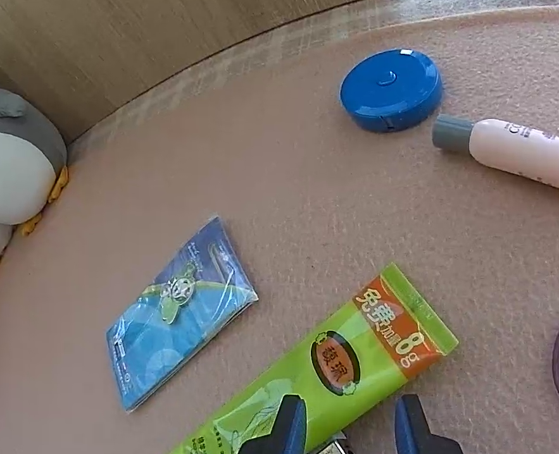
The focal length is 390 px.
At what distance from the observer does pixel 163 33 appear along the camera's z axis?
0.998 feet

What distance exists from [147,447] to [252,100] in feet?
0.726

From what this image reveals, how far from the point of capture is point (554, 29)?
0.156 meters

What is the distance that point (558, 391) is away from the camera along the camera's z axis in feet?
0.314

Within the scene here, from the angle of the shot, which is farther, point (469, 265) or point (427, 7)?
point (427, 7)

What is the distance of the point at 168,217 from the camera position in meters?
0.247

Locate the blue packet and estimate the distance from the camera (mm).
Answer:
[183, 313], 196 mm

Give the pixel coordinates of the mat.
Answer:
(537,260)

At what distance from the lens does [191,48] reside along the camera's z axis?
315mm

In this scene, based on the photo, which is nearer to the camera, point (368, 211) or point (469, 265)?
point (469, 265)

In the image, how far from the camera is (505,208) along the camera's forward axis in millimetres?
135

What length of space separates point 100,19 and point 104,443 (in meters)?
0.339

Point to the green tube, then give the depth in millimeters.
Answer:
[309, 380], 136 millimeters

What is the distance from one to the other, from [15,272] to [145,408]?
1.100 feet

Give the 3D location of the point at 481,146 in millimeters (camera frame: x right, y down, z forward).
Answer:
(77, -35, 137)

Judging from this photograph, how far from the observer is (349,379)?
12.8 centimetres

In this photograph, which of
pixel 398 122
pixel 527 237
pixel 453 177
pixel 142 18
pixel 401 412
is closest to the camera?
pixel 401 412

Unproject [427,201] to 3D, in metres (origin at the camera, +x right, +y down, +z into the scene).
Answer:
(0.061, -0.012, 0.155)

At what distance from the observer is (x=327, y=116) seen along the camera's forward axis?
0.678ft

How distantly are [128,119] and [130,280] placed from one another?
0.189 metres
